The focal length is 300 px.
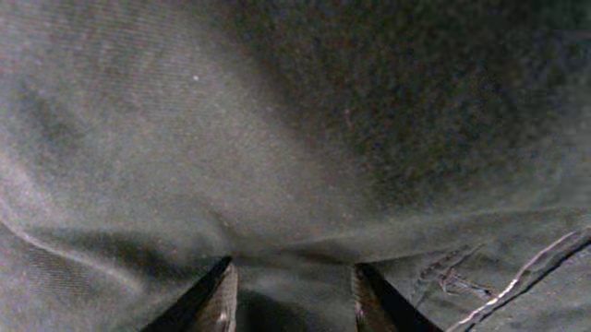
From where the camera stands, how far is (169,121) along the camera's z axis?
0.266 feet

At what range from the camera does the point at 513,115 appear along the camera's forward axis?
0.076 metres

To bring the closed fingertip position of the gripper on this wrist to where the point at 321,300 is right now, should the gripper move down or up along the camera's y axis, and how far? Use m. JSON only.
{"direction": "down", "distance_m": 0.020}

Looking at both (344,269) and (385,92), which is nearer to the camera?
(385,92)

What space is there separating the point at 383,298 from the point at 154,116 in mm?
73

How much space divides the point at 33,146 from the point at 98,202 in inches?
0.84

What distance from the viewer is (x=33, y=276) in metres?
0.095

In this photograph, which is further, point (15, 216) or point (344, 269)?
point (344, 269)

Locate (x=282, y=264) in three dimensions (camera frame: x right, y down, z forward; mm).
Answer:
(-5, 35, 109)

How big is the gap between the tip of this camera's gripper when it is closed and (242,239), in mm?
20

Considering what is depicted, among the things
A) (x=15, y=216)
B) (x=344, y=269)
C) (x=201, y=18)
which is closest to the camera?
(x=201, y=18)

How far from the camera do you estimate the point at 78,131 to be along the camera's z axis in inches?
3.09

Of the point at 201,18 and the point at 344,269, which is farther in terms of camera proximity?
the point at 344,269

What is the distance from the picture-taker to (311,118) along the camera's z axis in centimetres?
8.1

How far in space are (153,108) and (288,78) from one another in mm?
37

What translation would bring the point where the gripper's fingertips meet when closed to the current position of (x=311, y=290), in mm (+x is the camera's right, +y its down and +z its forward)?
(7, 15, 21)

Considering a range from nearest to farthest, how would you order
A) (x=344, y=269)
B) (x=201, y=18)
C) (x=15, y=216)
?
(x=201, y=18) → (x=15, y=216) → (x=344, y=269)

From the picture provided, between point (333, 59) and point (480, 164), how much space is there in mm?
51

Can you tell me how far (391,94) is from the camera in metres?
0.077

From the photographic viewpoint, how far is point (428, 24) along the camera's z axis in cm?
6.6

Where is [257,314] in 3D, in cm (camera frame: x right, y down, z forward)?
(-1.6, 5.9, 11.9)

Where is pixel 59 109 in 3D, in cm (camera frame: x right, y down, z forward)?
(-6.0, -1.4, 7.5)

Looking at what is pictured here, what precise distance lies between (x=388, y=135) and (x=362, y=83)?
1.7cm

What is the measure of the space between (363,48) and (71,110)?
0.074m

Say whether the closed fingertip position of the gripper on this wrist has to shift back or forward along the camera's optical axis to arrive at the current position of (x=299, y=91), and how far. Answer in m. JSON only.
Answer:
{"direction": "back", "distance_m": 0.018}

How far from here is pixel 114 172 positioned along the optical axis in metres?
0.085

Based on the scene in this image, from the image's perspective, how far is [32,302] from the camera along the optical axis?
9.9 cm
